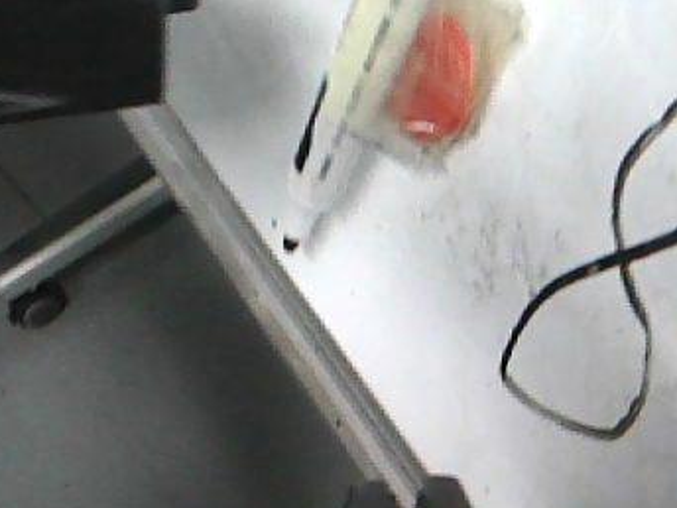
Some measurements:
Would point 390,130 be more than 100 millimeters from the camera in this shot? yes
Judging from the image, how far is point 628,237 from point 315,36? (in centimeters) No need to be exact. I get 11 centimeters.
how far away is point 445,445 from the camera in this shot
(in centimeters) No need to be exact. Somewhere near 25 centimeters.
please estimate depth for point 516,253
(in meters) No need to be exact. Somewhere near 0.22 meters.
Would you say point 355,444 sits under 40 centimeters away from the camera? yes
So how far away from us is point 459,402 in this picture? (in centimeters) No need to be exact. About 24 centimeters from the camera.
